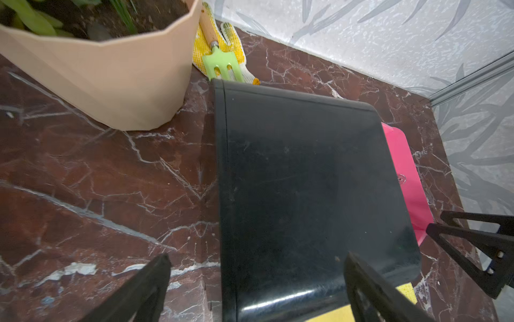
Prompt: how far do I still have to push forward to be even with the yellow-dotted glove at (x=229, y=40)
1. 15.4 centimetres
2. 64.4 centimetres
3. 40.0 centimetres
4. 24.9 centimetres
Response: 3.

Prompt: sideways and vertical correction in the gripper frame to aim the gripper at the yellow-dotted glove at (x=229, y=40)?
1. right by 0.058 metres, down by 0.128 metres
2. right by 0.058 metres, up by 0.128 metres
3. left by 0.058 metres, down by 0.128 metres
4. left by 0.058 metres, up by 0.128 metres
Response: 4.

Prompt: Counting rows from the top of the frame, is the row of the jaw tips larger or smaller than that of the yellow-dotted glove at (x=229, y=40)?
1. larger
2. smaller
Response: 1.

